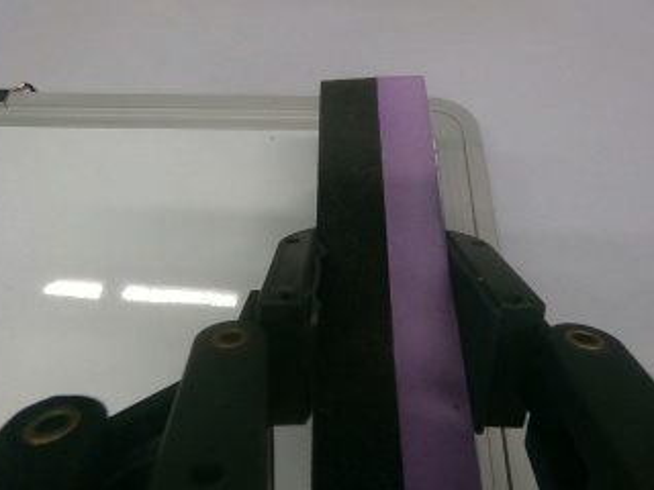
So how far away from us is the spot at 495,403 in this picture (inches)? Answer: Approximately 2.9 in
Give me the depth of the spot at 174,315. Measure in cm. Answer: Approximately 14.2 cm
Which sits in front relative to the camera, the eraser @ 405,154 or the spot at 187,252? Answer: The eraser @ 405,154
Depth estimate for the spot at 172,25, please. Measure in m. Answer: Approximately 0.227 m
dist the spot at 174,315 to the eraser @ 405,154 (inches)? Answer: Approximately 3.5 in
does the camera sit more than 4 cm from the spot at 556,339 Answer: Yes
